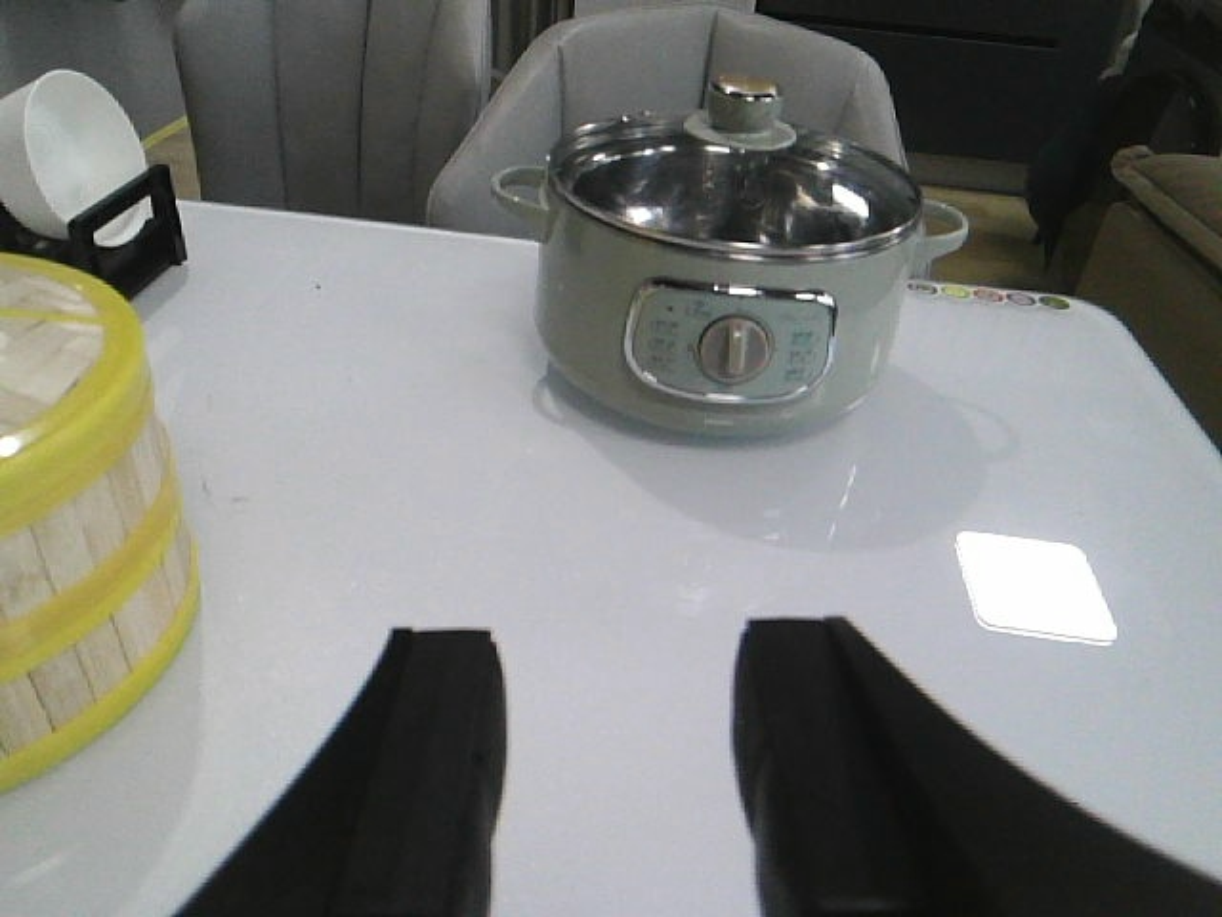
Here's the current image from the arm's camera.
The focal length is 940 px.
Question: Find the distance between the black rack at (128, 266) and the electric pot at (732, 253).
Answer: Approx. 0.451 meters.

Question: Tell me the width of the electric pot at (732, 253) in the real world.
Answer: Approx. 0.252 meters.

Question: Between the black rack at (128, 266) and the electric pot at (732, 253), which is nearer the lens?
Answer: The electric pot.

